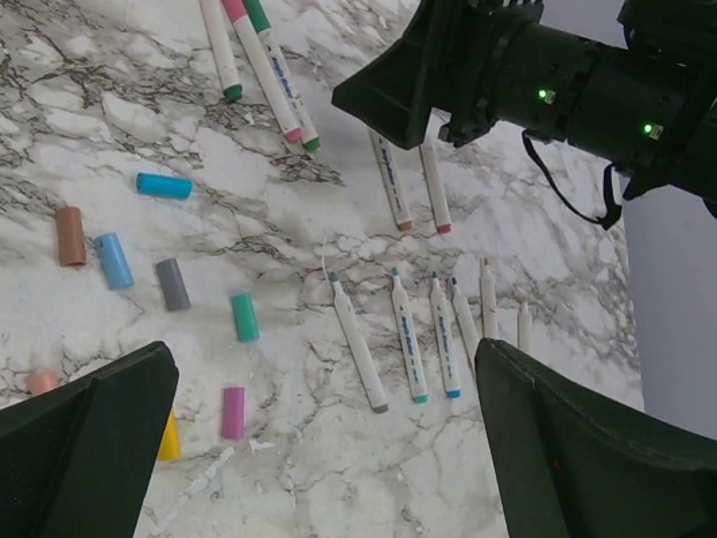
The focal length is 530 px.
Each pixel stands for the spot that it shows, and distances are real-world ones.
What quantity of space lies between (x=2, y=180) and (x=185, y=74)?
0.14 m

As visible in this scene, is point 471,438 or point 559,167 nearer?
point 471,438

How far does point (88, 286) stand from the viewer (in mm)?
282

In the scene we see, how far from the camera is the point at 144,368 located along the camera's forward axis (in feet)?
0.41

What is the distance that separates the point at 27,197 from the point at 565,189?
617 mm

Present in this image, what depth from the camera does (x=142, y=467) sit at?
4.83 inches

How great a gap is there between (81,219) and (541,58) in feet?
0.88

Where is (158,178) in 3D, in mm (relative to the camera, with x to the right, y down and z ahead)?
(-119, -54, 313)

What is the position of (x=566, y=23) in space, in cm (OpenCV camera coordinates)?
(29.7, -35.0, 76.4)

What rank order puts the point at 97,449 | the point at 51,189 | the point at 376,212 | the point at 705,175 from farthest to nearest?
the point at 376,212
the point at 51,189
the point at 705,175
the point at 97,449

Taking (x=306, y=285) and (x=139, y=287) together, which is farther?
(x=306, y=285)

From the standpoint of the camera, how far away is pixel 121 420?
11.2 cm

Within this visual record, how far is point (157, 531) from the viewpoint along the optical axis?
0.28 m

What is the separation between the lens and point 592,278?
698 millimetres

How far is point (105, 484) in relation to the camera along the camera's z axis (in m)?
0.10

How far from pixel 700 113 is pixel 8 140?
1.149 ft

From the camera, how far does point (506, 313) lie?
21.53 inches

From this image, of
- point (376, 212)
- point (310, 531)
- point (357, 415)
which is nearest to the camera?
point (310, 531)

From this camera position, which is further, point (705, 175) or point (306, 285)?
point (306, 285)

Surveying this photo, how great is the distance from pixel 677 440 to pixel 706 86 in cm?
24.6

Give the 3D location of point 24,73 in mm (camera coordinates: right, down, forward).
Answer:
(-180, -105, 283)

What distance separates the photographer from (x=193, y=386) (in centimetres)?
31.0

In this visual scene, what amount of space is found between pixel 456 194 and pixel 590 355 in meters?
0.29
